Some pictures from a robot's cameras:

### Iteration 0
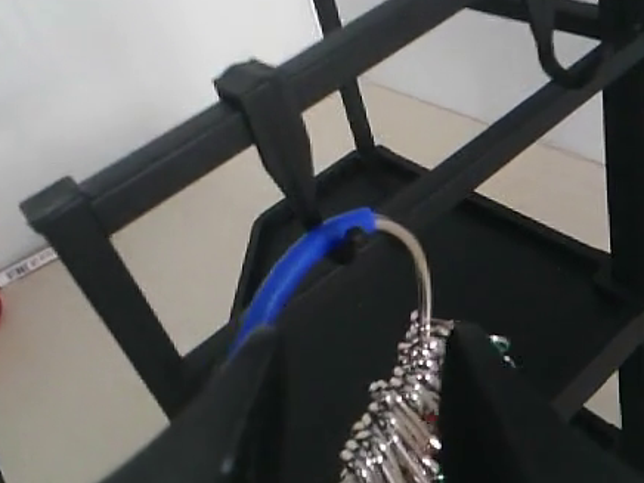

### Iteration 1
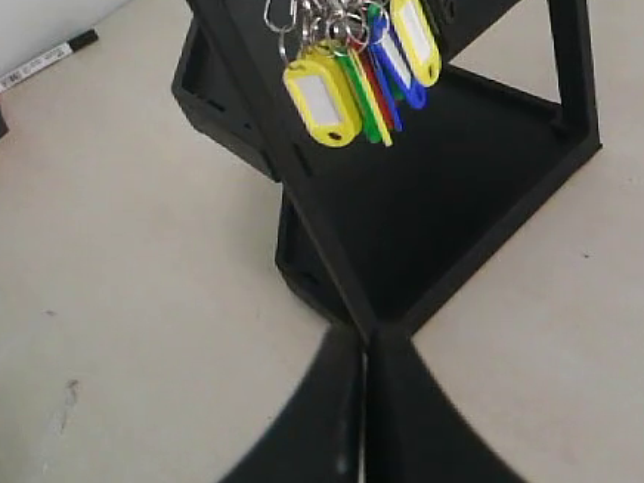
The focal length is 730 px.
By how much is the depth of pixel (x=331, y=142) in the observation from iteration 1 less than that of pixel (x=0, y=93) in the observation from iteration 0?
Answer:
47.1 centimetres
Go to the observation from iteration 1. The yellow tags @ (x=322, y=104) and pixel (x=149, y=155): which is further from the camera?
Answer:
Pixel (x=149, y=155)
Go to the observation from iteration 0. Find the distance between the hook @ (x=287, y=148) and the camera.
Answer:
18.8 centimetres
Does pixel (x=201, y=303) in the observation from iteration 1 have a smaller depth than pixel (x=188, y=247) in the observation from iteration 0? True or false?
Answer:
True
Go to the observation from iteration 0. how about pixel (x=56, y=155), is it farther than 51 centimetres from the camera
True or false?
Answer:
True
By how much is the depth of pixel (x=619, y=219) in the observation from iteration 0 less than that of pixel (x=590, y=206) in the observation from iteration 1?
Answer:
14.6 centimetres
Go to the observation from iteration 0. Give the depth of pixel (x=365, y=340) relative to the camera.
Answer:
40.1 centimetres
